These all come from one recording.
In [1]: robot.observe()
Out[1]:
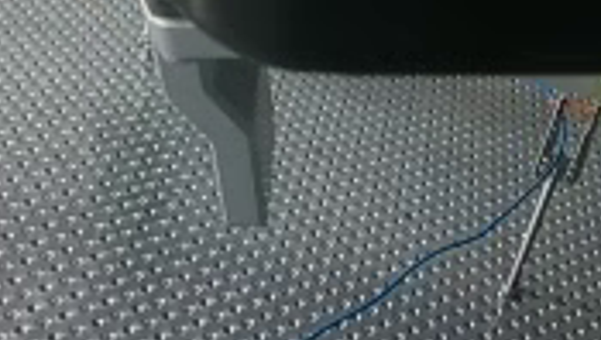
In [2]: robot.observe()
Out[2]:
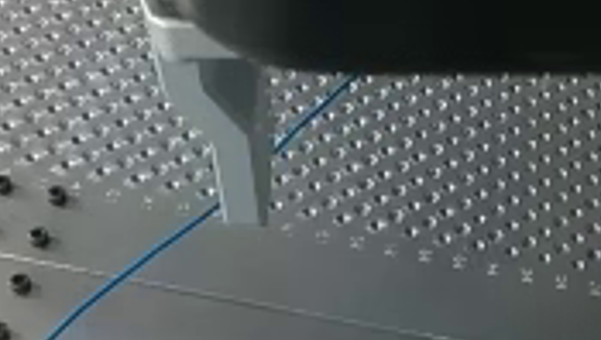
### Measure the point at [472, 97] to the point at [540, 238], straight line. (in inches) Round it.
About 5 inches.

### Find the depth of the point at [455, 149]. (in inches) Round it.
About 26 inches.

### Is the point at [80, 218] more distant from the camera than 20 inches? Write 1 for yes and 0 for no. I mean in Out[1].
1

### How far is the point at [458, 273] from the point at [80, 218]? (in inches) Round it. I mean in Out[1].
About 11 inches.

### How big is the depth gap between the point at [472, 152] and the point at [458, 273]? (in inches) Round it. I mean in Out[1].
About 6 inches.

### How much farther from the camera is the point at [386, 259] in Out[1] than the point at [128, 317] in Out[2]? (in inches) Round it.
9 inches.

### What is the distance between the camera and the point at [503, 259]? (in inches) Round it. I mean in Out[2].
About 23 inches.

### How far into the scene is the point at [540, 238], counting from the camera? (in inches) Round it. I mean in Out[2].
About 24 inches.

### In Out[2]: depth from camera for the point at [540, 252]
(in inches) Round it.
About 24 inches.

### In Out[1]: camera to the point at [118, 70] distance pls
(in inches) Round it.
About 36 inches.

